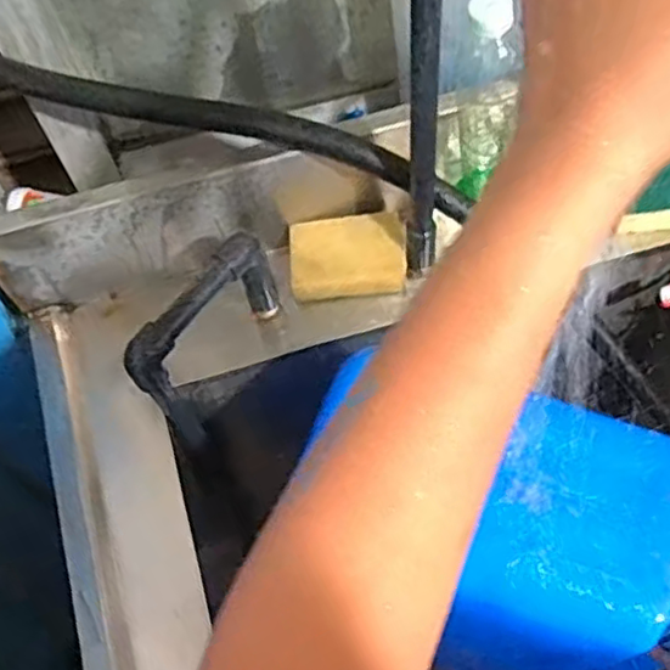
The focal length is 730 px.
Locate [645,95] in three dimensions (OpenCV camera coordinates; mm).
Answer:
(92, -65, 229)

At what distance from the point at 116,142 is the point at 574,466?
0.54m

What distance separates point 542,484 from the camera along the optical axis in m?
0.49

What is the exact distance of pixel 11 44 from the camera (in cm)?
69.9

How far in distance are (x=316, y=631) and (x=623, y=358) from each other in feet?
1.88

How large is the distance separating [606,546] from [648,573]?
0.03 metres

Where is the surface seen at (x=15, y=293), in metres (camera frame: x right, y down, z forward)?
(-0.282, -0.022, 0.710)

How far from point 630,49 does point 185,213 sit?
50.4cm

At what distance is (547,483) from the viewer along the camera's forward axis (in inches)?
19.22

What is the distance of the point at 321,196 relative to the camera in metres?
0.72

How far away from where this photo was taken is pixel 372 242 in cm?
69.4

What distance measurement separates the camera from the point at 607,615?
17.66 inches

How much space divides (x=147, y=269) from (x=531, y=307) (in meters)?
0.54

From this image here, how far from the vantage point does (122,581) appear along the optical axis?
22.98 inches

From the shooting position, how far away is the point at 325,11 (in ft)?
2.46

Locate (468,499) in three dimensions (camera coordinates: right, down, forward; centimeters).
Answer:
(4.6, 5.7, 23.6)

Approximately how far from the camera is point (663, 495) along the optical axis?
489 mm
